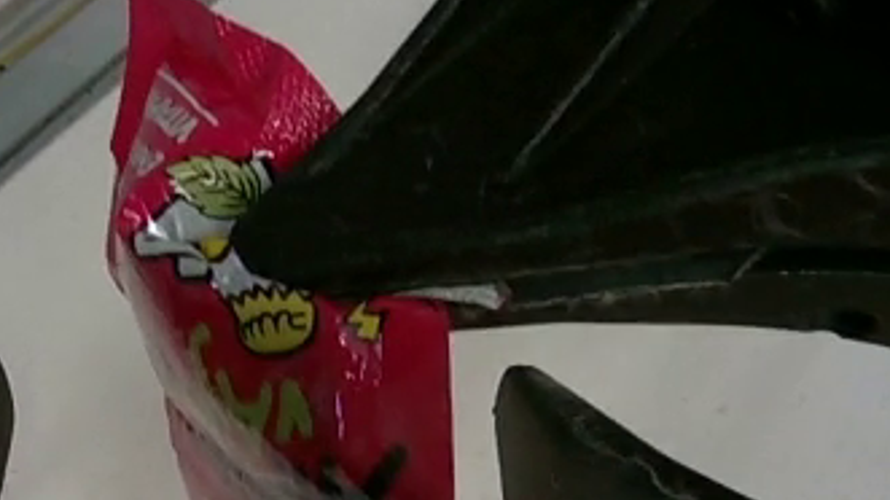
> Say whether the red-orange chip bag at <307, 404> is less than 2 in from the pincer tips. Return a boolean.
True
